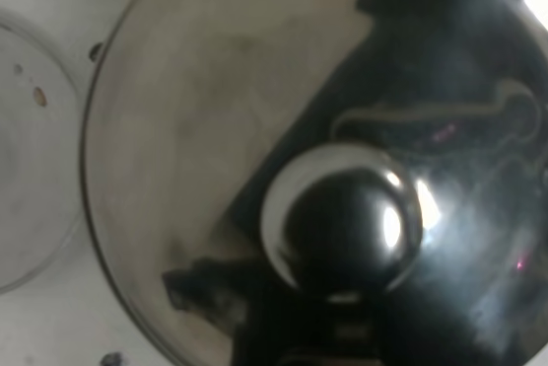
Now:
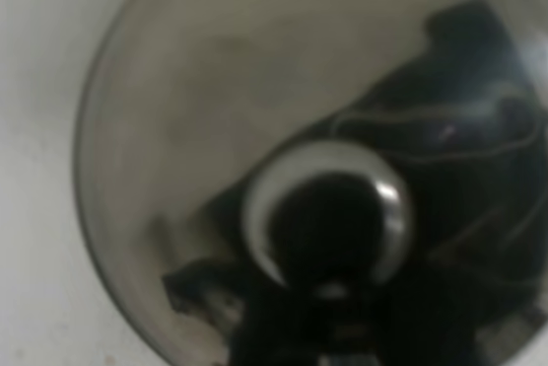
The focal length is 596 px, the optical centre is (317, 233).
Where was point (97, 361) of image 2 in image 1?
out of view
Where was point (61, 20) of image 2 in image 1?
out of view
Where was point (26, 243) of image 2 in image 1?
out of view
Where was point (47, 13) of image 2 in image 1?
out of view
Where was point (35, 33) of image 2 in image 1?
out of view
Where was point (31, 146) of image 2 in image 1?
out of view
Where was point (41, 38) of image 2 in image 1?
out of view
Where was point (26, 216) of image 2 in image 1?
out of view
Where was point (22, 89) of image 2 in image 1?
out of view
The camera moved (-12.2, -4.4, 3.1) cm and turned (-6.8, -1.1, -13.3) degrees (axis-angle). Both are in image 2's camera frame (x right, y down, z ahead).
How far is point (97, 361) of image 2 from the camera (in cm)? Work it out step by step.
Match in image 1: out of view, so can't triangulate
Estimated depth ≈ 19.2 cm
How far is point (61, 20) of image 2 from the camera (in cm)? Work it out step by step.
Match in image 1: out of view, so can't triangulate
Estimated depth ≈ 18.2 cm
